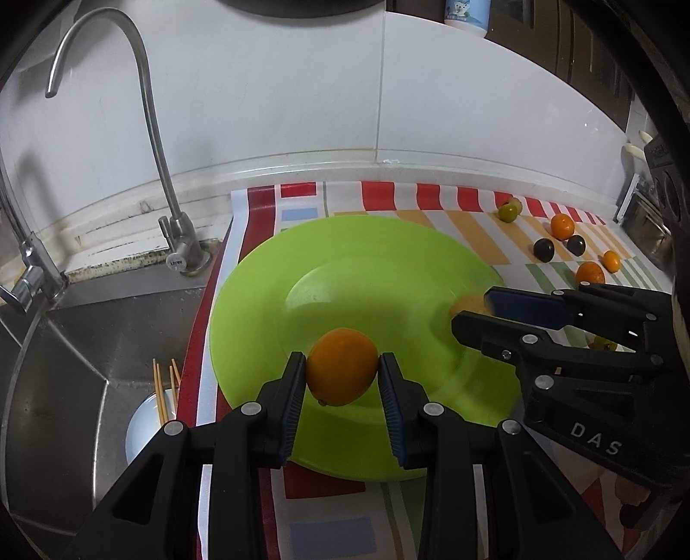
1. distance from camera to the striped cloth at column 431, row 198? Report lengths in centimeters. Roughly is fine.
32
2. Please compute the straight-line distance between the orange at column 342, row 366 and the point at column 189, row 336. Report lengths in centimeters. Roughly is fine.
16
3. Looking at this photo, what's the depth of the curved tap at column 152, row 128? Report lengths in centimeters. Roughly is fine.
14
